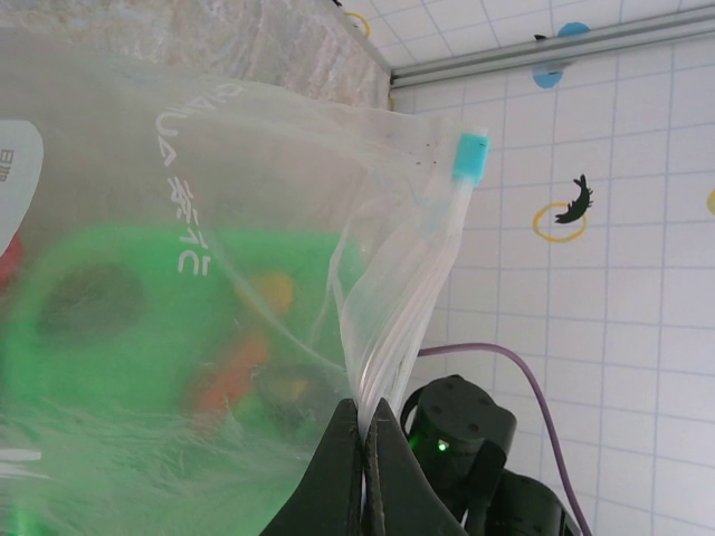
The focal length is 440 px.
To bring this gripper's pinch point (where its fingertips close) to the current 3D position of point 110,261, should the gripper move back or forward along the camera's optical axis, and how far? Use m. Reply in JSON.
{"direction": "forward", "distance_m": 0.127}

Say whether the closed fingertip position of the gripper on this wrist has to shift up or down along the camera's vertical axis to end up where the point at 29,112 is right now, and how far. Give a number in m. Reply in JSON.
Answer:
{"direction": "up", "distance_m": 0.142}

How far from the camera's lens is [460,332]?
782mm

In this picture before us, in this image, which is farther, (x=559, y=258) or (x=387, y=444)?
(x=559, y=258)

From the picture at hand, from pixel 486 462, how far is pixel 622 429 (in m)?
0.499

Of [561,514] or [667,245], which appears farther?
[667,245]

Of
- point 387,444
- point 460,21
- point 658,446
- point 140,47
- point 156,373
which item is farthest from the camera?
point 460,21

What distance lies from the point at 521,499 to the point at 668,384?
0.458 meters

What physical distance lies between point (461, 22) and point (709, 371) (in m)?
0.641

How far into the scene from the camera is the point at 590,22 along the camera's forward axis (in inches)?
26.64

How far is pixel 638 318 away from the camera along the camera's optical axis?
659 millimetres

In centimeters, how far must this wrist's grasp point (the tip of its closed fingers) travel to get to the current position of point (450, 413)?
22.3

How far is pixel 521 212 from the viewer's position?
2.467 feet

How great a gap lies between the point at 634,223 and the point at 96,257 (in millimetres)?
723

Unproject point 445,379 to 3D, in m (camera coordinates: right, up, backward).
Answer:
(0.067, -0.082, -0.328)

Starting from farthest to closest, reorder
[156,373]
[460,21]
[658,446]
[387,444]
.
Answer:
1. [460,21]
2. [658,446]
3. [156,373]
4. [387,444]

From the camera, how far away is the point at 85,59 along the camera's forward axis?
0.330 m

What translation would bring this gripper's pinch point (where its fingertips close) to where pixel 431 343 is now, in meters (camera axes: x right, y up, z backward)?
(0.137, -0.101, -0.708)

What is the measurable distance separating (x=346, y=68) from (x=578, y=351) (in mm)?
573

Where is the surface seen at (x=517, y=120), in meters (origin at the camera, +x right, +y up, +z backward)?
(0.284, 0.264, -0.767)

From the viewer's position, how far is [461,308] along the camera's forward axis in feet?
2.572

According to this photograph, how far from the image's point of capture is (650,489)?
635 mm

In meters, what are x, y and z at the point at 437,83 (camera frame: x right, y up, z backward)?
(0.156, 0.360, -0.841)

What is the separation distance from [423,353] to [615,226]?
1.248 feet

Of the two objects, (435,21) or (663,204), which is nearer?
(663,204)

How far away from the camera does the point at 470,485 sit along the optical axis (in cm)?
30.0

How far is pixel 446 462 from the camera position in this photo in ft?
0.956
